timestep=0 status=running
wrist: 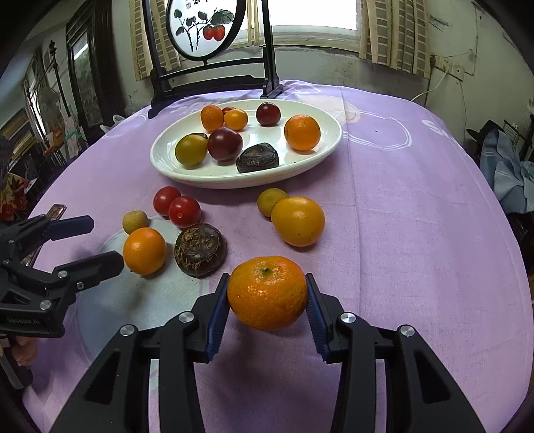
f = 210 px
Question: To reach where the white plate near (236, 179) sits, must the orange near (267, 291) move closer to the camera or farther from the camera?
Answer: farther

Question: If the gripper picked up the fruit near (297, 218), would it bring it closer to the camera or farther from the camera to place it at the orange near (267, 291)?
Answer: closer

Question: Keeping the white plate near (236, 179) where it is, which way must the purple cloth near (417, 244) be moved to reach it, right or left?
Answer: left

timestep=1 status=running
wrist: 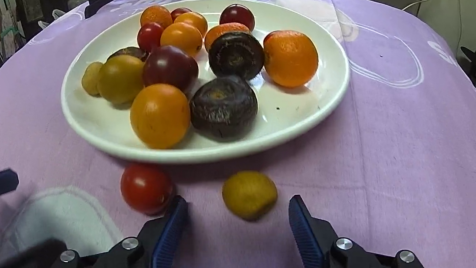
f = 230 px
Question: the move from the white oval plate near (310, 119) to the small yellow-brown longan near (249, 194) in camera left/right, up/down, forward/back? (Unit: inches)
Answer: 1.3 left, then 1.5 down, then 0.4 back

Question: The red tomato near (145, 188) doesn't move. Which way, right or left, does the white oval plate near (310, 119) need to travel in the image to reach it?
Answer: left

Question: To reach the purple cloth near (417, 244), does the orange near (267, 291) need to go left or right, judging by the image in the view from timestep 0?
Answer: right

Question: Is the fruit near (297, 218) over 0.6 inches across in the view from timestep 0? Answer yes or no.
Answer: yes

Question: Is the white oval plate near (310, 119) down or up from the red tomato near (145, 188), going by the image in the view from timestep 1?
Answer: up

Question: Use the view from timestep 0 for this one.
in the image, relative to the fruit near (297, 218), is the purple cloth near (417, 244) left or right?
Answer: right

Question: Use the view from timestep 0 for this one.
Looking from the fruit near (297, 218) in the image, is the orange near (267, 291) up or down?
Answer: down

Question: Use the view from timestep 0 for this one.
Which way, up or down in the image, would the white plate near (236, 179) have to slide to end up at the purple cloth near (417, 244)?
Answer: down

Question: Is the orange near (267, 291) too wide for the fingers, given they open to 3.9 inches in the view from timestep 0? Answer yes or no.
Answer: no

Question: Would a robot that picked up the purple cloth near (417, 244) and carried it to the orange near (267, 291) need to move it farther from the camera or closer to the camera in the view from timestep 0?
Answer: closer

